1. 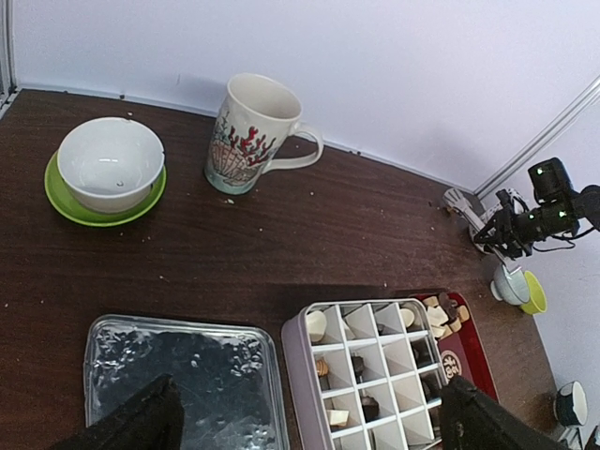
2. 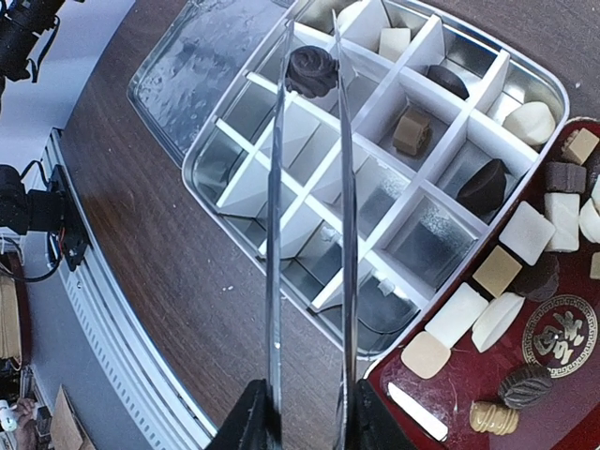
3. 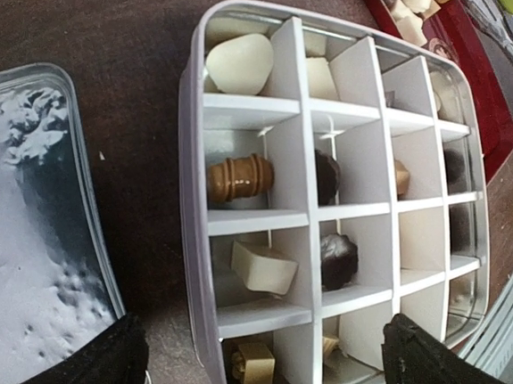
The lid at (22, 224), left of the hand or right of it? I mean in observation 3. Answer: Left
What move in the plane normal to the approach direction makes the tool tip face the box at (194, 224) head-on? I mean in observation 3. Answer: Left: 24 millimeters, up: 31 millimeters
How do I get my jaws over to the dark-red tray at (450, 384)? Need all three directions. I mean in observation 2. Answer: Right: 93 millimeters, down: 79 millimeters, forward: 55 millimeters
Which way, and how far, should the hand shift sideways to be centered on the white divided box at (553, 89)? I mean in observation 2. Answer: Right: 126 millimeters
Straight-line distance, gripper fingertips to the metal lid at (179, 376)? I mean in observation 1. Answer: 220 millimeters
